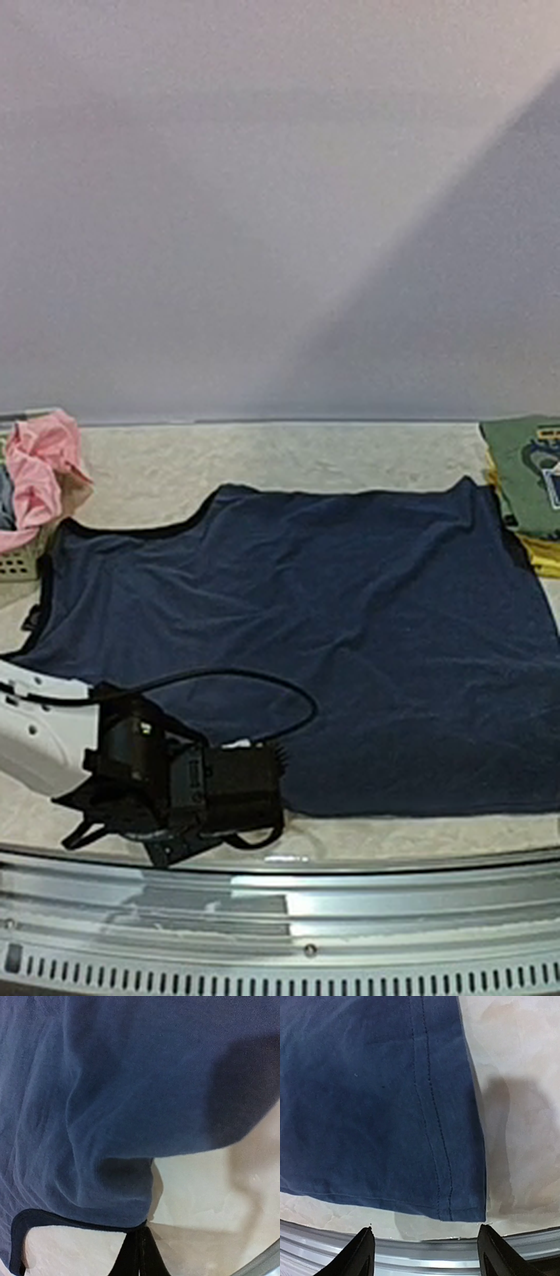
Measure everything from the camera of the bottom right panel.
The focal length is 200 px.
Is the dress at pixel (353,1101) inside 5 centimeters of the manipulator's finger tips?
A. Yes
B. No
B.
